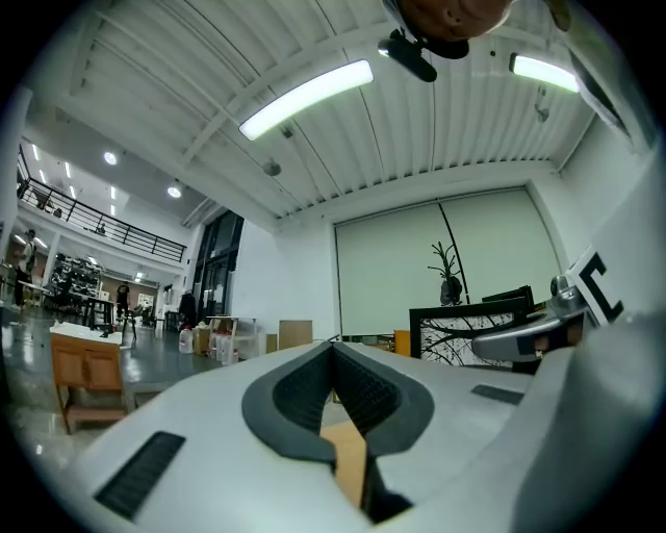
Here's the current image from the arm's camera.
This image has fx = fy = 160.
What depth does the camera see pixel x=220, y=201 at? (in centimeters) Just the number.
197.6
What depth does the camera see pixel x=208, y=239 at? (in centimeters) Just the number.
499.5
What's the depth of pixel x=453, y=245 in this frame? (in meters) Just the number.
1.851
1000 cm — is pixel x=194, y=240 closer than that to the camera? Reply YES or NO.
YES
